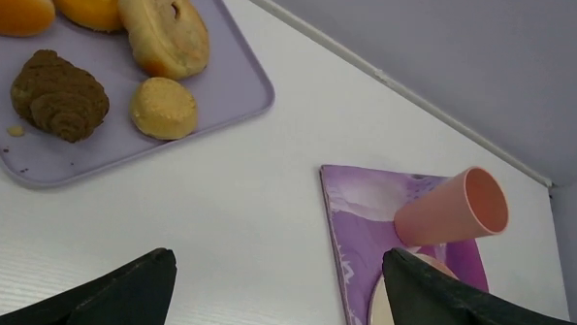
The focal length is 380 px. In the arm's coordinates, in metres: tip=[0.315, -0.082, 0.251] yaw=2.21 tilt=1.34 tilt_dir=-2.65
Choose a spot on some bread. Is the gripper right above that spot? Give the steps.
Bread: pixel (16, 8)
Going straight down, the gripper lands at: (150, 321)
Offset right in the image ≈ -0.155 m
Offset up in the image ≈ 0.245 m
Image right, in the arm's axes = (cos(yaw), sin(yaw)) = (cos(2.21), sin(2.21)) = (-0.597, 0.803)
Image up, in the arm's axes = (-sin(yaw), cos(yaw)) = (-0.803, -0.597)
Move = offset right · image right + offset up · image up = -0.155 · (-0.597, 0.803) + 0.245 · (-0.803, -0.597) = (-0.104, -0.271) m
Target = tip + move = (0.315, -0.082) + (-0.104, -0.271) = (0.211, -0.353) m
Distance to move = √((-0.104)² + (-0.271)²) = 0.290 m
Lined up (within 0.02 m)? 0.290 ≥ 0.02, so no
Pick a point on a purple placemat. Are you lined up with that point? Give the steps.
Purple placemat: pixel (363, 197)
Going straight down, the gripper lands at: (150, 321)
Offset right in the image ≈ 0.250 m
Offset up in the image ≈ 0.177 m
Image right, in the arm's axes = (cos(yaw), sin(yaw)) = (cos(2.21), sin(2.21)) = (-0.597, 0.803)
Image up, in the arm's axes = (-sin(yaw), cos(yaw)) = (-0.803, -0.597)
Move = offset right · image right + offset up · image up = 0.250 · (-0.597, 0.803) + 0.177 · (-0.803, -0.597) = (-0.291, 0.095) m
Target = tip + move = (0.315, -0.082) + (-0.291, 0.095) = (0.024, 0.013) m
Distance to move = √((-0.291)² + 0.095²) = 0.306 m
Lined up (within 0.02 m)? 0.306 ≥ 0.02, so no
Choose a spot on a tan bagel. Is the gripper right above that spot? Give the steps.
Tan bagel: pixel (169, 37)
Going straight down, the gripper lands at: (150, 321)
Offset right in the image ≈ -0.033 m (measured parallel to the ground, though from here the point appears right of the landing spot)
Offset up in the image ≈ 0.259 m
Image right, in the arm's axes = (cos(yaw), sin(yaw)) = (cos(2.21), sin(2.21)) = (-0.597, 0.803)
Image up, in the arm's axes = (-sin(yaw), cos(yaw)) = (-0.803, -0.597)
Move = offset right · image right + offset up · image up = -0.033 · (-0.597, 0.803) + 0.259 · (-0.803, -0.597) = (-0.188, -0.181) m
Target = tip + move = (0.315, -0.082) + (-0.188, -0.181) = (0.127, -0.263) m
Distance to move = √((-0.188)² + (-0.181)²) = 0.261 m
Lined up (within 0.02 m)? 0.261 ≥ 0.02, so no
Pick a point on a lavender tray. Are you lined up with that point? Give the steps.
Lavender tray: pixel (234, 90)
Going straight down, the gripper lands at: (150, 321)
Offset right in the image ≈ 0.058 m
Offset up in the image ≈ 0.274 m
Image right, in the arm's axes = (cos(yaw), sin(yaw)) = (cos(2.21), sin(2.21)) = (-0.597, 0.803)
Image up, in the arm's axes = (-sin(yaw), cos(yaw)) = (-0.803, -0.597)
Move = offset right · image right + offset up · image up = 0.058 · (-0.597, 0.803) + 0.274 · (-0.803, -0.597) = (-0.255, -0.117) m
Target = tip + move = (0.315, -0.082) + (-0.255, -0.117) = (0.060, -0.199) m
Distance to move = √((-0.255)² + (-0.117)²) = 0.281 m
Lined up (within 0.02 m)? 0.281 ≥ 0.02, so no
